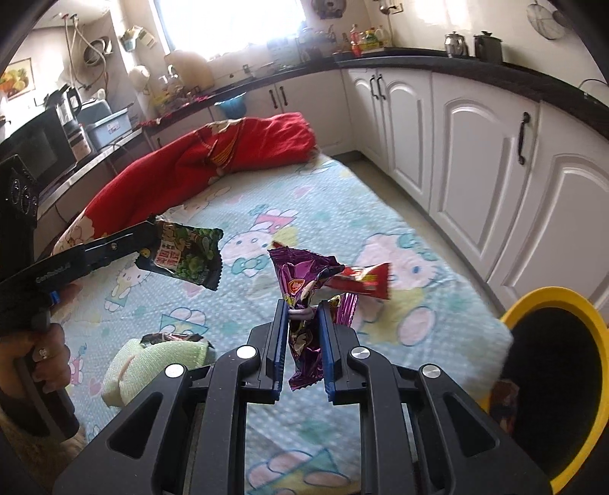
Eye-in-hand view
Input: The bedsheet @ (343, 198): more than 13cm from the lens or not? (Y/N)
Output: Y
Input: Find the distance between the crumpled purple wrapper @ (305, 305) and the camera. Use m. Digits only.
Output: 0.12
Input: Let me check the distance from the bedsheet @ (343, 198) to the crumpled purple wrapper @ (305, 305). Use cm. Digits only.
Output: 21
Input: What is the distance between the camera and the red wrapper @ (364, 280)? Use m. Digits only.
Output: 0.18
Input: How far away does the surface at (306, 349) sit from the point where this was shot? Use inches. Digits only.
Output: 4
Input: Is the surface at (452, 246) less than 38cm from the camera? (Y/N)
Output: N
